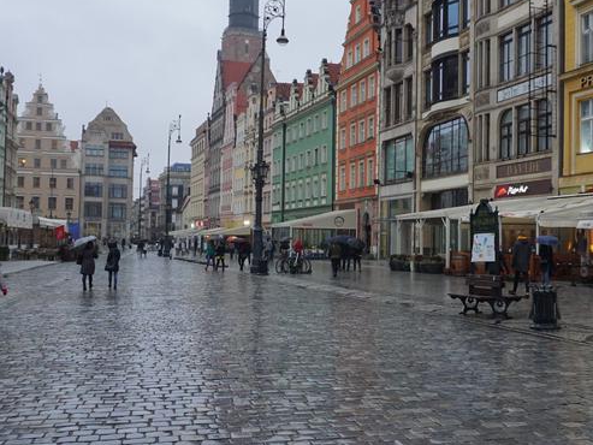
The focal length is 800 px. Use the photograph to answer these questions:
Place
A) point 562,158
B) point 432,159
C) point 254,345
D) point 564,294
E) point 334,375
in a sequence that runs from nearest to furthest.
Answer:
point 334,375 < point 254,345 < point 564,294 < point 562,158 < point 432,159

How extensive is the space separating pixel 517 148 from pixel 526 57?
404 cm

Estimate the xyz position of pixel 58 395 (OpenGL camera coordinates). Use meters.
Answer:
(-2.36, -1.72, -8.26)

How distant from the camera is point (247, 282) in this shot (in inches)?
1200

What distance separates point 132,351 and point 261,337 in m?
2.29

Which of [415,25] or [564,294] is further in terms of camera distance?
[415,25]

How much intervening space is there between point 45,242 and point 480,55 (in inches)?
1844

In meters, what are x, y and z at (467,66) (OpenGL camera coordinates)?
(8.53, 7.77, -39.13)

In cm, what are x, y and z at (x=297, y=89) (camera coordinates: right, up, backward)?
(20, 1283, -7716)

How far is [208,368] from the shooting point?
32.2ft

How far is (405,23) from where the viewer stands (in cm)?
4671

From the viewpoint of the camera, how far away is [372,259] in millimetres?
51888

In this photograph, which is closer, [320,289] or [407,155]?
[320,289]

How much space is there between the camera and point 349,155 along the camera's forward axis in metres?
58.8

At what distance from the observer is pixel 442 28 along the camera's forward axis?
41.3 metres

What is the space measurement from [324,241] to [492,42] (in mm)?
25279

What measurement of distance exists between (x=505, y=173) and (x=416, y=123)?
10107mm

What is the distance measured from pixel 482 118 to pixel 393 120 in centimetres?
1133

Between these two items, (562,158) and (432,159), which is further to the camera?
(432,159)

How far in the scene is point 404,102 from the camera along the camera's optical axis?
154 ft

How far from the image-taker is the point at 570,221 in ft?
81.7

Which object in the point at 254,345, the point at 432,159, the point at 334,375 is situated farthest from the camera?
the point at 432,159

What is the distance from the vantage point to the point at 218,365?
33.1 ft
